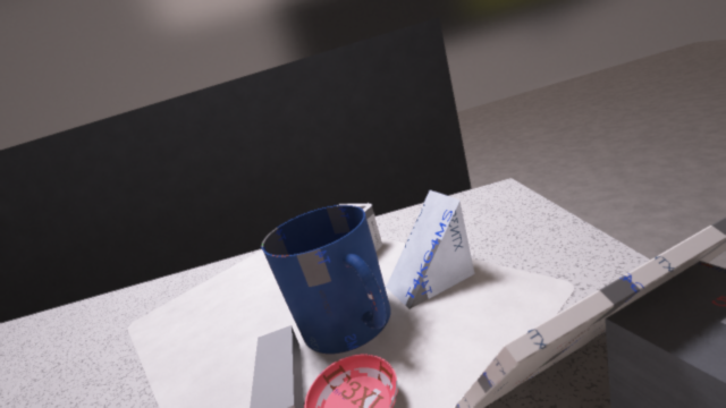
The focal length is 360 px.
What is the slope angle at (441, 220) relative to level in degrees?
~46 degrees
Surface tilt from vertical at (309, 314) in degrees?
~2 degrees
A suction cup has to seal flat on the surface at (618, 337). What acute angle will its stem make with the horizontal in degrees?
~0 degrees
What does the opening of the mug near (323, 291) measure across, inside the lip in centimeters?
~9.0 cm
